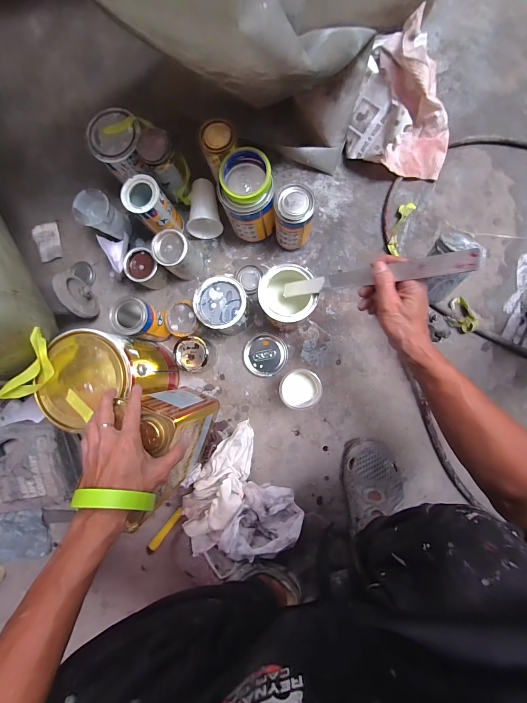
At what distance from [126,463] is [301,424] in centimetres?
37.8

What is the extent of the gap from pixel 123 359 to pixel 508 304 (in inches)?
29.79

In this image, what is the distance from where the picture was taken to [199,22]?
31.0 cm

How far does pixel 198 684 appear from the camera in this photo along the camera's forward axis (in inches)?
12.09

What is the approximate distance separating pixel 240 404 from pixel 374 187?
1.868 ft

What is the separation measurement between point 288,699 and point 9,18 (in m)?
1.506

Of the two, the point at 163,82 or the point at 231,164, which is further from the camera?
the point at 163,82

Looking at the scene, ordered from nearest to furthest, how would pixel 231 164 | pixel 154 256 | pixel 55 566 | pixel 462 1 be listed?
pixel 55 566
pixel 231 164
pixel 154 256
pixel 462 1

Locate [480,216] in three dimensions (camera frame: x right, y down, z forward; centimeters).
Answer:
(46.7, -28.9, 62.0)

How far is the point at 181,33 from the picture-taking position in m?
0.341

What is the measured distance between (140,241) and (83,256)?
0.151 meters

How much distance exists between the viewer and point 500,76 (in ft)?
2.112

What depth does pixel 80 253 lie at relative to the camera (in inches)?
28.01

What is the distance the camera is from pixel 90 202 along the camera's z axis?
0.614m

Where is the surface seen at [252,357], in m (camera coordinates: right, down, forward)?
(-0.026, 0.014, 0.646)

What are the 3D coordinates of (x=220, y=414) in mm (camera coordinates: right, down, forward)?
(-96, 141, 649)

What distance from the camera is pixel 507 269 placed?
607 millimetres

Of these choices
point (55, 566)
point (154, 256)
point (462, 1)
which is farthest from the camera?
point (462, 1)

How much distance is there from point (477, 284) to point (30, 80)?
1.174 meters

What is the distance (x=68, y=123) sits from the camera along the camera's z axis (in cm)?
69.6

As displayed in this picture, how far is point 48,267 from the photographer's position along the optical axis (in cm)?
72.8

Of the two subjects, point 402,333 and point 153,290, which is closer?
point 402,333
